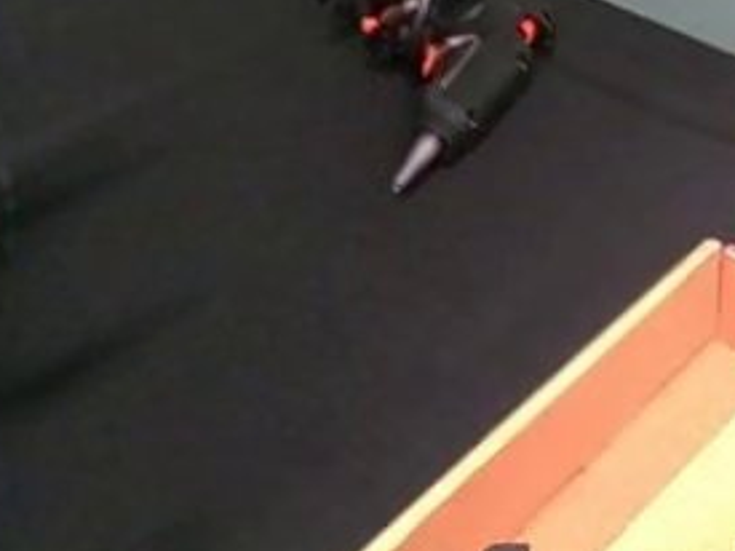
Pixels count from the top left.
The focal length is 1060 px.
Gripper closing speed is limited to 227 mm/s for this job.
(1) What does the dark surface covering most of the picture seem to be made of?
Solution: Possibly fabric or matting
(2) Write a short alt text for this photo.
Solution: A blurry view of a dark surface with an open orange and yellow container in one corner and a black device with orange parts at the top.
(3) If you measured straight from the box at (479, 506) to the surface at (674, 533) with a ruler, what would you get?
Solution: Approximately 5.6 centimeters.
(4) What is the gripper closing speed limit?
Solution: 227 mm/s
(5) Give me the depth of the box at (479, 506).
Solution: Approximately 27.2 centimeters.
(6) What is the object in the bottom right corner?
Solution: It looks like an open box or tray with straight sides, only partly in view.
